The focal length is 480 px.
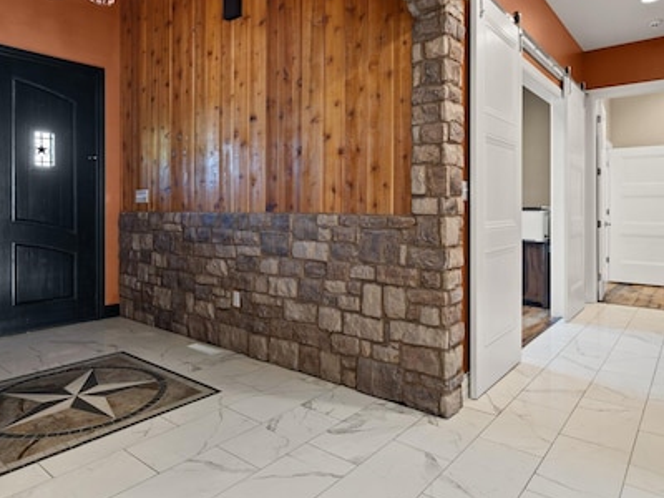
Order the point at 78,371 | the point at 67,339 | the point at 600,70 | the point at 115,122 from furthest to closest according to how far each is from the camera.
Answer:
the point at 600,70 > the point at 115,122 > the point at 67,339 > the point at 78,371

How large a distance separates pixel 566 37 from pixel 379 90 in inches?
136

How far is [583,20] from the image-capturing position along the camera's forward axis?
4762 mm

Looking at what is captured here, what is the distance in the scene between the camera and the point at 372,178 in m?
2.76

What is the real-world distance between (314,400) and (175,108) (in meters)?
2.73

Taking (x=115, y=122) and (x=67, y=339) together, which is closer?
(x=67, y=339)

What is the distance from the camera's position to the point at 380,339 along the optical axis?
2.76 metres

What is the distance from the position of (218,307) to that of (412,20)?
8.00 ft

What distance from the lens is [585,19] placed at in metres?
4.72

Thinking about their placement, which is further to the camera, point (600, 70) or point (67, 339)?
point (600, 70)

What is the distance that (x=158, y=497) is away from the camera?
185cm

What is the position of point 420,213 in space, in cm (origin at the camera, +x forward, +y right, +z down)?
(258, 48, -20)

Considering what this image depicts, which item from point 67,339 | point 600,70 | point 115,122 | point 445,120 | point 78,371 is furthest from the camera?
point 600,70

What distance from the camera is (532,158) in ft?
19.6

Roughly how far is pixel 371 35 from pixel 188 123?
1.87 metres

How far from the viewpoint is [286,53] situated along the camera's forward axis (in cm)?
310

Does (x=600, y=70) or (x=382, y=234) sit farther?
(x=600, y=70)

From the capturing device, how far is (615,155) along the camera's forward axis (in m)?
7.31

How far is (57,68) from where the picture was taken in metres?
4.14

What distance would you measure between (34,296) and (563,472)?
4.16 m

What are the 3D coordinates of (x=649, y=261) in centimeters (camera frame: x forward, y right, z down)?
(710, 462, 16)

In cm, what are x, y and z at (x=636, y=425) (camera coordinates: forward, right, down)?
(253, 155, 89)

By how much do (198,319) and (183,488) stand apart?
6.76ft
